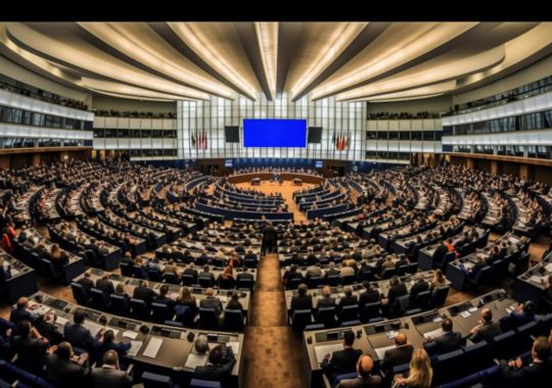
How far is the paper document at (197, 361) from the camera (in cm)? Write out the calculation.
Endpoints: (186, 360), (206, 360)
Actual span ≈ 33.3 cm
Span in the image = 206 − 186 = 20 px
Focal length ≈ 330 px
Distance = focal length × actual span / span in the image = 330 × 33.3 / 20 = 549.4 cm
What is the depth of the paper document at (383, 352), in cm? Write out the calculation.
Endpoints: (373, 350), (396, 346)
Actual span ≈ 38.4 cm
Span in the image = √((396 − 373)² + (350 − 346)²) = 23 px
Distance = focal length × actual span / span in the image = 330 × 38.4 / 23 = 551.0 cm
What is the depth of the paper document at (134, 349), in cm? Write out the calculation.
Endpoints: (137, 340), (132, 356)
Actual span ≈ 28.8 cm
Span in the image = √((137 − 132)² + (356 − 340)²) = 17 px
Distance = focal length × actual span / span in the image = 330 × 28.8 / 17 = 559.1 cm
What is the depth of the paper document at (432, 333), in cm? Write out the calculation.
Endpoints: (423, 338), (443, 331)
Actual span ≈ 36.4 cm
Span in the image = √((443 − 423)² + (338 − 331)²) = 21 px
Distance = focal length × actual span / span in the image = 330 × 36.4 / 21 = 572.0 cm
